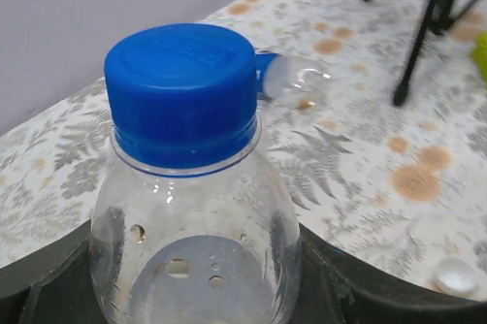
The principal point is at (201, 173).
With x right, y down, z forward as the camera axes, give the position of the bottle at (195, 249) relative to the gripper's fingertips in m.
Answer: (0.000, -0.002, -0.067)
